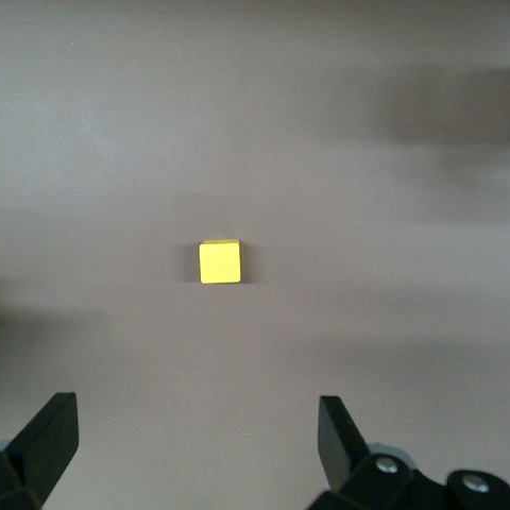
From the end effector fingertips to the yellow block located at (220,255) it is 35.5cm.
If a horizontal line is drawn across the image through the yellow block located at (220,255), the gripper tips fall below it.
